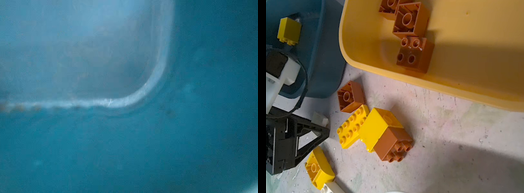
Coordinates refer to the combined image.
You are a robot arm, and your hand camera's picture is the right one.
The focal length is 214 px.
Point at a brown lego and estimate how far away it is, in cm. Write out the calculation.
Pixel: (350, 96)
Endpoints: (338, 99), (364, 93)
Size in pixels = √((364 − 338)² + (99 − 93)²) = 27 px
Actual size ≈ 4.1 cm
Distance = focal length × actual size / size in pixels = 214 × 4.1 / 27 = 32.5 cm
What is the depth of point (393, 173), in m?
0.26
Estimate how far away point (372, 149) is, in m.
0.25
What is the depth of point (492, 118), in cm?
19.8
